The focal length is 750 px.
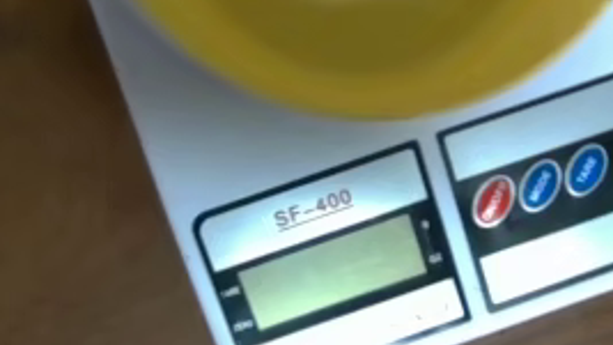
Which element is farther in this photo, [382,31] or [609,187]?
[609,187]

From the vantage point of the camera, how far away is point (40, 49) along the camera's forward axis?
23.5 centimetres

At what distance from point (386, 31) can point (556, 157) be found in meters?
0.06

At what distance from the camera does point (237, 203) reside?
212 mm

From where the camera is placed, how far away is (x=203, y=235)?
0.692ft

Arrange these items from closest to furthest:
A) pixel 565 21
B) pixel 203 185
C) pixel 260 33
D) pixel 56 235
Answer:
1. pixel 565 21
2. pixel 260 33
3. pixel 203 185
4. pixel 56 235

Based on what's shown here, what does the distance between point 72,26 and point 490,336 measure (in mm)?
160

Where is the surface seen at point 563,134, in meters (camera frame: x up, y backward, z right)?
(0.011, -0.215, 0.074)

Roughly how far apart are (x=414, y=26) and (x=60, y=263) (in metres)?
0.13

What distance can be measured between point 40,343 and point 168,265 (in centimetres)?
4.7

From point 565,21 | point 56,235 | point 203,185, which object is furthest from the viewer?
point 56,235

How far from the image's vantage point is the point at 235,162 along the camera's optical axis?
0.21 metres

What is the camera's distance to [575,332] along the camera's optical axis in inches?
9.12

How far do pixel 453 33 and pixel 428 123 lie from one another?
3.0 cm

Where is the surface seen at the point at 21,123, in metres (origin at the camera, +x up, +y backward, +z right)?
(0.014, -0.233, -0.086)

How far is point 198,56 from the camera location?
15.0 cm

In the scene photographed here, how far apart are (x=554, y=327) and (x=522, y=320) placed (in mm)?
11

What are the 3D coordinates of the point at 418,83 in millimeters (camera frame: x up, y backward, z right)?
(20, -174, 26)

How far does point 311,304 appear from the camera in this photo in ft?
0.70

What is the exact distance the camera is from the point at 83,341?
0.753ft

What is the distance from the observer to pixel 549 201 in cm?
21.6

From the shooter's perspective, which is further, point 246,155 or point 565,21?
point 246,155

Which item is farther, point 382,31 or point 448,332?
point 448,332
